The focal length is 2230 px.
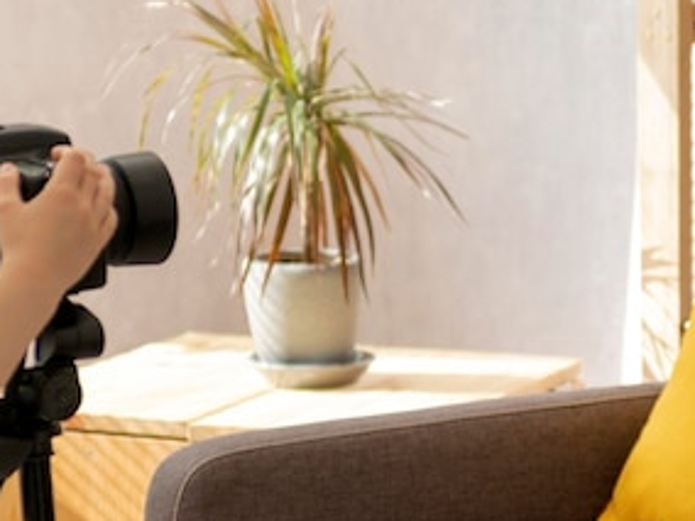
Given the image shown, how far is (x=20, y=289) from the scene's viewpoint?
151 cm

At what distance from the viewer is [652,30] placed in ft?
9.35

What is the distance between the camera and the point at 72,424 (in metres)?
2.90

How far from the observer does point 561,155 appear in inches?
137

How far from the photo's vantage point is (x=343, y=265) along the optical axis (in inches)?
119

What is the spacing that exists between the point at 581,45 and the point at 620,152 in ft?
0.60

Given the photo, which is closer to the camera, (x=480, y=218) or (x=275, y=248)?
(x=275, y=248)

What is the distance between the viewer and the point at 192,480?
2.30 meters

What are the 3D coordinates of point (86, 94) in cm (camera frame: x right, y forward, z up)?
(-43, 370, 27)

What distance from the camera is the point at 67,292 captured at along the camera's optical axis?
1611mm

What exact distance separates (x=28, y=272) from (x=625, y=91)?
77.5 inches

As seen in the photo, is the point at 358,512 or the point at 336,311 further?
the point at 336,311

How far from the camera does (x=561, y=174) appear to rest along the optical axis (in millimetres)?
3495

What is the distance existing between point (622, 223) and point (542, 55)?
1.01 ft

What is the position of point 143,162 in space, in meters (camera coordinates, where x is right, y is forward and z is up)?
(-0.16, 1.73, 0.08)

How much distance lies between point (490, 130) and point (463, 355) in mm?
506

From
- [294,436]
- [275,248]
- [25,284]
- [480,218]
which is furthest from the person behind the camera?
[480,218]

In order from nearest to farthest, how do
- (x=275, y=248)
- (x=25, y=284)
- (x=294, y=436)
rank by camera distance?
(x=25, y=284), (x=294, y=436), (x=275, y=248)

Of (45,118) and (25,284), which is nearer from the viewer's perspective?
(25,284)

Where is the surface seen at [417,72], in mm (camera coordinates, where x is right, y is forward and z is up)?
(116, 3723, 315)

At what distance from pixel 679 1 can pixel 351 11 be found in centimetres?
110

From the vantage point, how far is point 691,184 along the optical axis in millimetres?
2930

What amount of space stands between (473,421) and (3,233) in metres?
0.97
